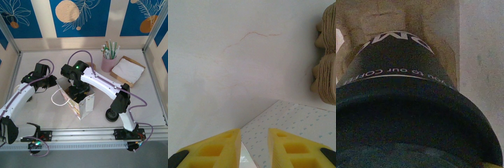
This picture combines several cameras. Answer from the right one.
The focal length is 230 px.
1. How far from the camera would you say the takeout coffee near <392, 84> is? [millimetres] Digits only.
74
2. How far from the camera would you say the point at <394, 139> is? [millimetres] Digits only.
63
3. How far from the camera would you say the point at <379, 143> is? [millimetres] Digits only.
62
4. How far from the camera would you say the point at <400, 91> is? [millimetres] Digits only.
72
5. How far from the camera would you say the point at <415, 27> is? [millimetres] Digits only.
167
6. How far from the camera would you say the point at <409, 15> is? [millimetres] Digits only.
163
